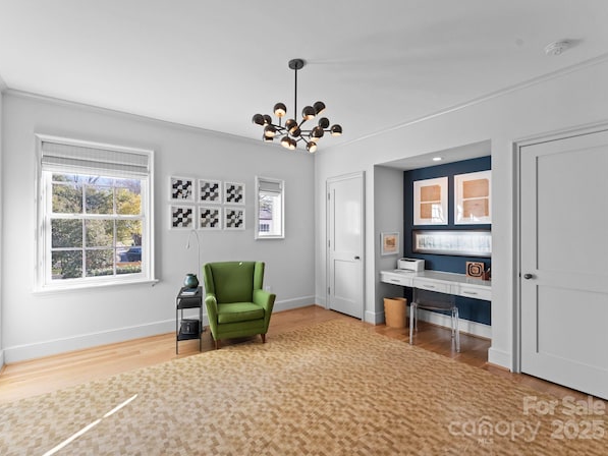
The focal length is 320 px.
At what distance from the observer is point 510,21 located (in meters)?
2.19

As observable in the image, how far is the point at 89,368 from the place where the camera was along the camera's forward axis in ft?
10.3

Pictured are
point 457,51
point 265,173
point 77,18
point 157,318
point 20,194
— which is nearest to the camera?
point 77,18

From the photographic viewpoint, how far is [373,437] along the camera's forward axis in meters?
2.11

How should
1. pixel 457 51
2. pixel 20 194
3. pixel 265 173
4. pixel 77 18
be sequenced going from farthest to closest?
pixel 265 173
pixel 20 194
pixel 457 51
pixel 77 18

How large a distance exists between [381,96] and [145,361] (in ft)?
12.1

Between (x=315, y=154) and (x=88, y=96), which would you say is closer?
(x=88, y=96)

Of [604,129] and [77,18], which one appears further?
[604,129]

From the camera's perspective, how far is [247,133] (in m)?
4.69

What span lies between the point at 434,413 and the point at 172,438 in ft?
6.01

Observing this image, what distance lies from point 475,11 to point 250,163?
3503 mm

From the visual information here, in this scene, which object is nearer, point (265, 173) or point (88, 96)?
point (88, 96)

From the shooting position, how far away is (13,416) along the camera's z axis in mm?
2328

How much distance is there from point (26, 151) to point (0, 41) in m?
1.26

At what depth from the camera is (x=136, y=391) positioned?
270 centimetres

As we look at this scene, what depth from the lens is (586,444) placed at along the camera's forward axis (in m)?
2.06

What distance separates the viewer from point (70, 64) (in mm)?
2756

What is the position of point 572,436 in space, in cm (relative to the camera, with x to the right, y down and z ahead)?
(177, 137, 214)

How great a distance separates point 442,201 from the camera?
15.1 ft

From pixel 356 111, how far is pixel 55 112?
11.0 ft

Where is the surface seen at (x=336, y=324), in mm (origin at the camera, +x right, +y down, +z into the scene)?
(462, 1367, 4584)

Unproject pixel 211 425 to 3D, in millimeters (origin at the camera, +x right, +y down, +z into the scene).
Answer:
(-641, 1369, 2227)

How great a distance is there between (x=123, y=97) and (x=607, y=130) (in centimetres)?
446
